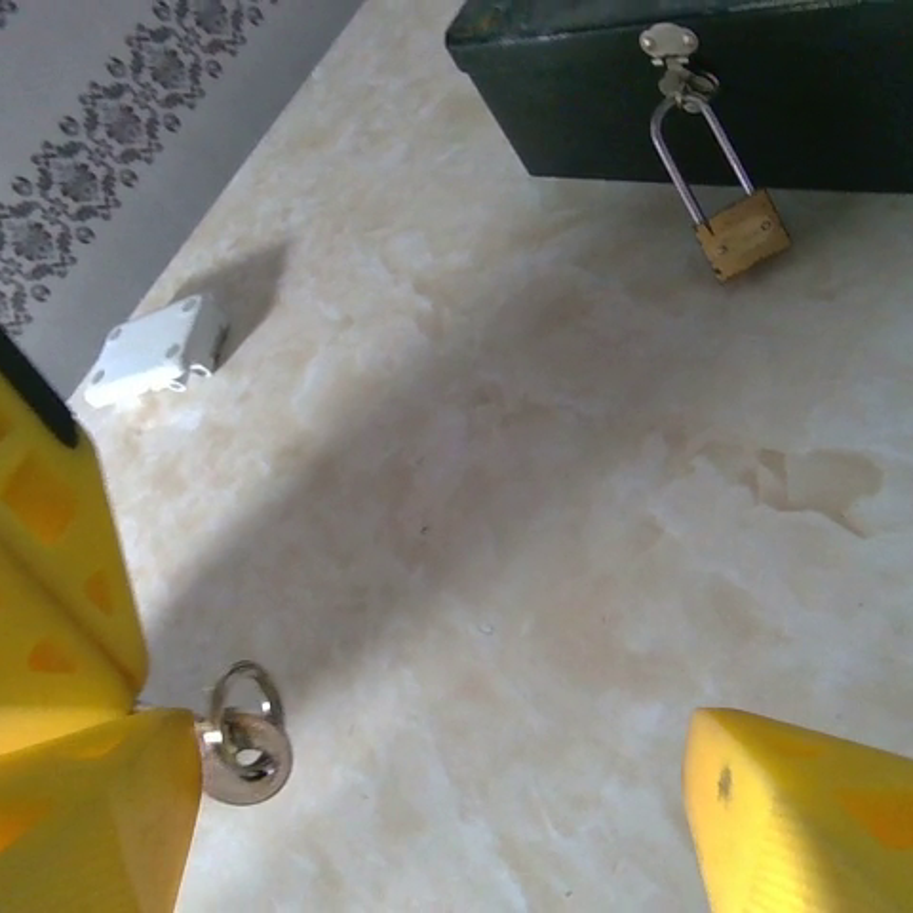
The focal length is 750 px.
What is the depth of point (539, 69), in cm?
32.0
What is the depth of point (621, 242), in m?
0.345
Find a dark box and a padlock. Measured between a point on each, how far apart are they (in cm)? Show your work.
Dark box: at (887, 96), depth ≈ 24.5 cm
Padlock: at (748, 233), depth ≈ 28.7 cm
Offset across the image ≈ 4.4 cm
Depth offset = 28.7 − 24.5 = 4.2 cm
Straight-line distance = √(offset across the image² + depth offset²) = √(4.4² + 4.2²) = 6.1 cm
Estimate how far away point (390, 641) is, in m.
0.311
